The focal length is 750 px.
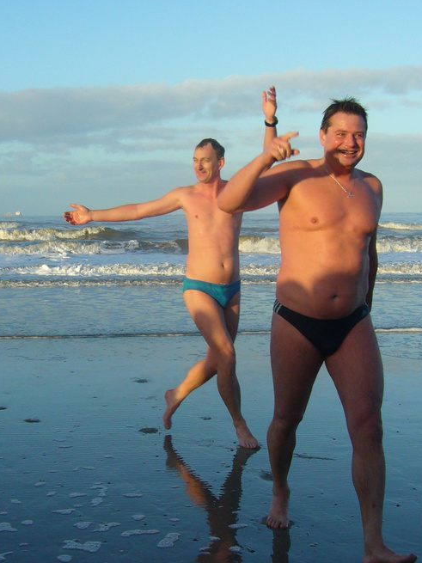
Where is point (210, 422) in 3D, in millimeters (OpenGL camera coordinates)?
(-7, -1143, -6063)

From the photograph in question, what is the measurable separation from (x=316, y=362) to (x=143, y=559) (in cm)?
124

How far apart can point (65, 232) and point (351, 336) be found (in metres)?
32.0

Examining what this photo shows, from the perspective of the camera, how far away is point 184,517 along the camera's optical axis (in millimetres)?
4002

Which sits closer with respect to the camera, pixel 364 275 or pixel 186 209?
pixel 364 275

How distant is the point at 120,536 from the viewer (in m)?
3.70

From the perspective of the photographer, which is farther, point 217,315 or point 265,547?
point 217,315

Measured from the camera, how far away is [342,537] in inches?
147

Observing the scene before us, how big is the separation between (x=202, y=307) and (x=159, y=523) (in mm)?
2051

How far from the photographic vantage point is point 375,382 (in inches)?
136

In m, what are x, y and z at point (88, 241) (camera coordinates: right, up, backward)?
(-4.89, 1.60, -30.06)

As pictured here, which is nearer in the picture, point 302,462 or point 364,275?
point 364,275

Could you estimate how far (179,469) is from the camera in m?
4.83

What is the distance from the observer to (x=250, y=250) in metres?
28.3

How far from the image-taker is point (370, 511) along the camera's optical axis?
3387mm

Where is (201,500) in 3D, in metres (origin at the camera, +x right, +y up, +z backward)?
(-0.05, -1.26, -4.27)

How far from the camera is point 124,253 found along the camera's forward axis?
26659 millimetres

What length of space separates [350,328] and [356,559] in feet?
3.56

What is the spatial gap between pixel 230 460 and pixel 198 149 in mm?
2340

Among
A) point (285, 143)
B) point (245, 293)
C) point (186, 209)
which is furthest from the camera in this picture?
point (245, 293)

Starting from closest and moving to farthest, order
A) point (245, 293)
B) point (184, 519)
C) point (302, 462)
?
point (184, 519) < point (302, 462) < point (245, 293)

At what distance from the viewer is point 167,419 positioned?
573 centimetres

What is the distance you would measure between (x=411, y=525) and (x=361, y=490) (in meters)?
0.66
